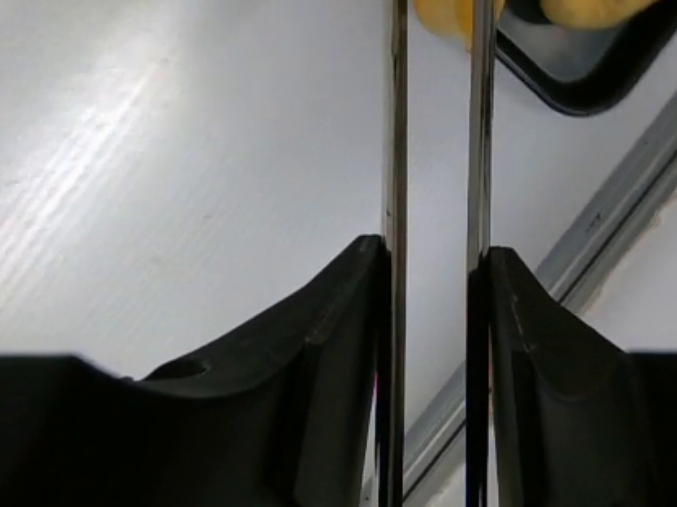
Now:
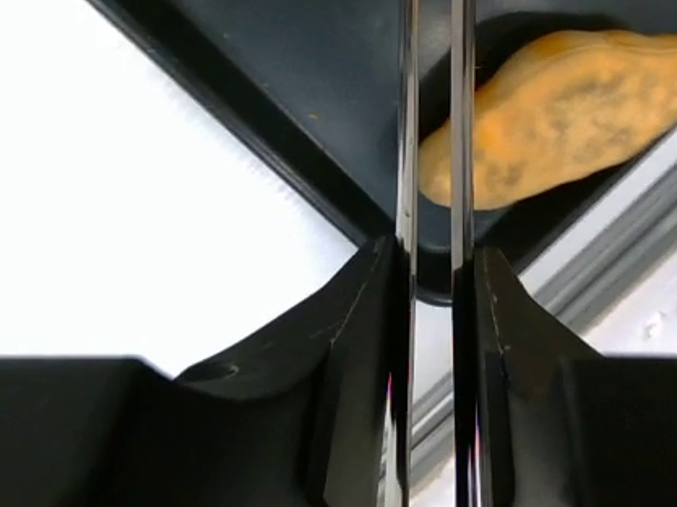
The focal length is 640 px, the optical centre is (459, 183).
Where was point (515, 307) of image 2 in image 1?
on the gripper
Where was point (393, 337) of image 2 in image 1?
on the gripper
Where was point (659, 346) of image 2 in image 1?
out of view
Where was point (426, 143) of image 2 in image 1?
out of view
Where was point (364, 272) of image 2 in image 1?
on the gripper
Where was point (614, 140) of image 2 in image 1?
out of view
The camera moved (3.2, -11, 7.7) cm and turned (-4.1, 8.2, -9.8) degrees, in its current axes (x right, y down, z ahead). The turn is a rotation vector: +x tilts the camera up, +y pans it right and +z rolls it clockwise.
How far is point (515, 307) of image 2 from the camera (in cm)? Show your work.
Match in image 1: it moves with the camera, so can't triangulate
Estimated depth ≈ 10.1 cm
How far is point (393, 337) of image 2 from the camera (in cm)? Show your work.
Match in image 1: it moves with the camera, so can't triangulate
Estimated depth ≈ 13.2 cm
